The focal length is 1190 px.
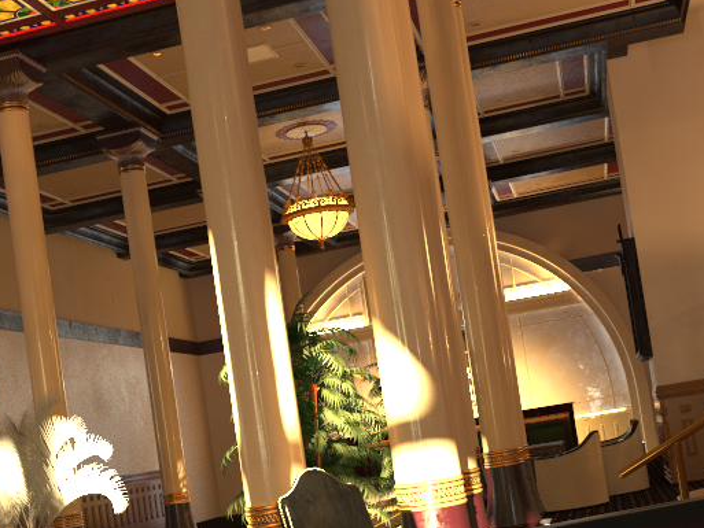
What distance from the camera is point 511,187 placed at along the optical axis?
26133 mm

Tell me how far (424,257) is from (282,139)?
13.3 m

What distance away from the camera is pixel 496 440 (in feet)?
35.1

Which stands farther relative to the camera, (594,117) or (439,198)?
(594,117)

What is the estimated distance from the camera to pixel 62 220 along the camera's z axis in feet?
70.5

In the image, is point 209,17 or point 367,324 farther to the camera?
point 367,324

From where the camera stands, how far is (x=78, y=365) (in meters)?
22.4

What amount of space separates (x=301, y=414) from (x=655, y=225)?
1061cm

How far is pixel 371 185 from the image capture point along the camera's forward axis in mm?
6299

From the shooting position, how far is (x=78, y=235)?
74.8ft

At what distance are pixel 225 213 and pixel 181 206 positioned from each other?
50.1 ft

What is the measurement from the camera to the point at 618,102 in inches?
663

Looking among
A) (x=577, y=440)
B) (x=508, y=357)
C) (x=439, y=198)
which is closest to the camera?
(x=508, y=357)

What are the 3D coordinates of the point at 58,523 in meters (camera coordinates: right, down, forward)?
(-3.06, 2.74, 12.37)

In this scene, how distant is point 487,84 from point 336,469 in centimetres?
1220

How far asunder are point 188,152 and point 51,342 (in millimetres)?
6112

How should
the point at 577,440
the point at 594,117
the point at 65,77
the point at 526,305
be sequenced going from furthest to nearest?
1. the point at 526,305
2. the point at 577,440
3. the point at 594,117
4. the point at 65,77

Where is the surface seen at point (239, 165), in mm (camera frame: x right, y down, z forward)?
(-606, -520, 6482)

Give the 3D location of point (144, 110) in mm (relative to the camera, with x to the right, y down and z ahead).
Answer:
(-2830, -2058, 16460)

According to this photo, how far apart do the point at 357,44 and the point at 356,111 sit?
349 mm

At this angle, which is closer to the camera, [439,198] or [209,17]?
[209,17]

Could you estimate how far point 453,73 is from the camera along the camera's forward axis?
11.2m

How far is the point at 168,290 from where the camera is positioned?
28.1 meters
